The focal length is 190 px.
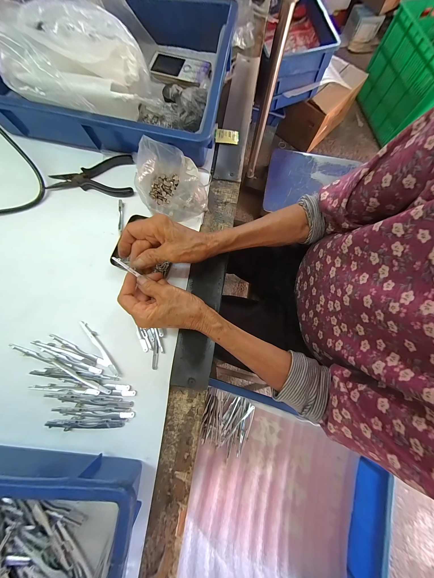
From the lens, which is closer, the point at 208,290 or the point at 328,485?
the point at 208,290

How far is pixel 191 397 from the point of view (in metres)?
0.27

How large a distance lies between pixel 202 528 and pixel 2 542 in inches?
12.17

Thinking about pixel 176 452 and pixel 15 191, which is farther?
pixel 15 191

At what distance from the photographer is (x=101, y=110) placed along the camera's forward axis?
0.35 metres

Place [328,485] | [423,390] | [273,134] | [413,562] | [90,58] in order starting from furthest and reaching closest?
[273,134] > [413,562] > [328,485] > [90,58] > [423,390]

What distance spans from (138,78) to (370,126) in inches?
65.21

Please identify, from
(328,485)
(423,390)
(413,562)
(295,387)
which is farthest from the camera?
(413,562)

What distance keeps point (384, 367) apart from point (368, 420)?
0.06m

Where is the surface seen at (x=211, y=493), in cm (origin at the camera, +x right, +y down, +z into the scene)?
(-1.1, 40.7, 38.2)

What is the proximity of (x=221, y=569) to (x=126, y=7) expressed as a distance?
99.1 centimetres

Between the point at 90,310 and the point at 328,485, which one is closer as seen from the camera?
the point at 90,310

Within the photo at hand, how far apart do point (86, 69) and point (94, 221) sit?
9.28 inches

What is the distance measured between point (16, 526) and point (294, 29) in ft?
5.98

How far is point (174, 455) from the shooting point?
254mm

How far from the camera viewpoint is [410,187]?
0.645ft

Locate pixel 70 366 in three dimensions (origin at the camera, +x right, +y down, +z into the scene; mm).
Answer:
(-210, 111, 275)

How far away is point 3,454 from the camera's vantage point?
0.23 meters

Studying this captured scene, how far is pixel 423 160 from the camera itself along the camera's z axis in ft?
0.59

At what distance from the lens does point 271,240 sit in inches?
12.01

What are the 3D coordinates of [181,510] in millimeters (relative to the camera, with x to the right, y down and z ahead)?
(-44, 276, 240)

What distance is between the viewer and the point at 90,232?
342 millimetres

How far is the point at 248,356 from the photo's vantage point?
0.24 m
